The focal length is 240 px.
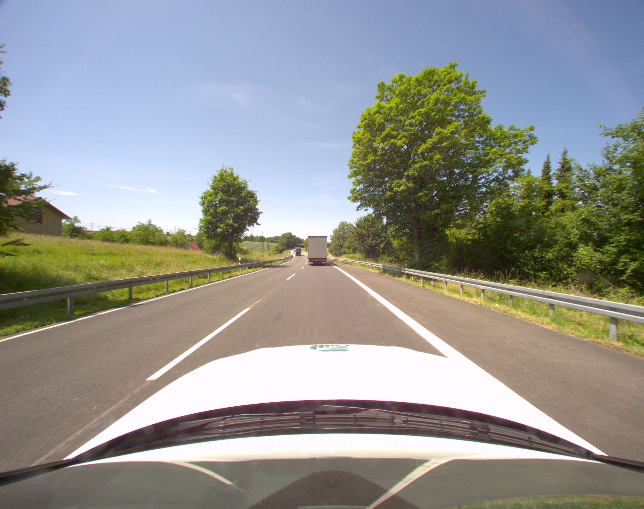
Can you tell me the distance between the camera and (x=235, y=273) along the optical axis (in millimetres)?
18411

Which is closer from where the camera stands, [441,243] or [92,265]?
[92,265]

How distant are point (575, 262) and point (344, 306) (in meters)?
14.7

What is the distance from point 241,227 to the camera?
30583mm

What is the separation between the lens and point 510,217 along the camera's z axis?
18.5 metres

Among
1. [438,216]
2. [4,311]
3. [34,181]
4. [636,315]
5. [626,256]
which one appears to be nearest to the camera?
[636,315]

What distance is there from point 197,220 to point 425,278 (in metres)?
25.3

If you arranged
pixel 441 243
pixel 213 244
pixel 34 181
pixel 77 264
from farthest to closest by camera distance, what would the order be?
pixel 213 244, pixel 441 243, pixel 77 264, pixel 34 181

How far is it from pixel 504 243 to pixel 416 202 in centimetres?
747

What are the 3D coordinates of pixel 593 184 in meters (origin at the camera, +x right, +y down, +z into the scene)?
(12.71, -3.23, 11.47)

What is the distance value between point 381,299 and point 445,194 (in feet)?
37.5

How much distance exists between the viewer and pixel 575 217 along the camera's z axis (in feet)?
39.0

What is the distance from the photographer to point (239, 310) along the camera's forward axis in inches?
247

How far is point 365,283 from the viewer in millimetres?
11575

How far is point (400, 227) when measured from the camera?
1887 centimetres

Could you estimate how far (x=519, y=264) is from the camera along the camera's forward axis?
17447mm

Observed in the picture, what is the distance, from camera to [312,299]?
25.5ft

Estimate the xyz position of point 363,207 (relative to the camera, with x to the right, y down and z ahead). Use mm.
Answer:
(3067, -3771, 20172)

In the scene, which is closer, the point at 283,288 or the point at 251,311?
the point at 251,311

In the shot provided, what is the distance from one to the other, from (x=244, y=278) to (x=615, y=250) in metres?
18.4

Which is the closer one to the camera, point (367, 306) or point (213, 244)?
point (367, 306)

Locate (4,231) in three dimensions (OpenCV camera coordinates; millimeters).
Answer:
(-11212, -733, 8390)

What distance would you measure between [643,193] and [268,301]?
13.4 metres
